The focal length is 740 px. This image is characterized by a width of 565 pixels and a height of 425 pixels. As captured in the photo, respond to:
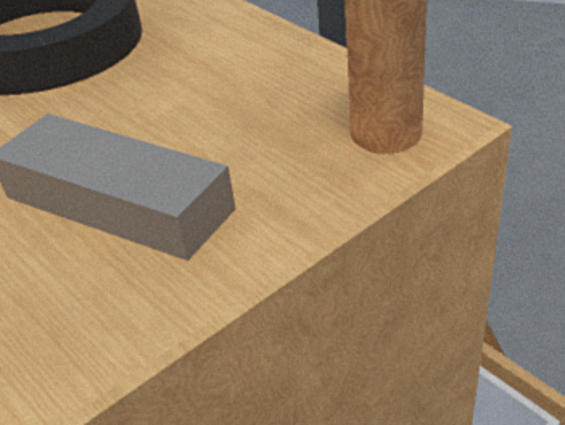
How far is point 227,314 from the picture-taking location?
0.263 metres

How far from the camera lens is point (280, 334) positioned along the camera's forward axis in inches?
11.19

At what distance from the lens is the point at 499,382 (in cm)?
75.3

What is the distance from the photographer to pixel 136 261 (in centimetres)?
28.9

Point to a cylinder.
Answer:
(385, 41)

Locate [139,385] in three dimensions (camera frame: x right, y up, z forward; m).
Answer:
(-0.046, -0.056, 0.244)

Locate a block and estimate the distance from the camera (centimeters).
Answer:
[116, 184], 29.0 centimeters

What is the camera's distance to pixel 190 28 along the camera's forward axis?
17.14 inches

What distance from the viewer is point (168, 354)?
0.826 feet

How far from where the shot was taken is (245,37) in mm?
422

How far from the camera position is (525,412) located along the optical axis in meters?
0.734
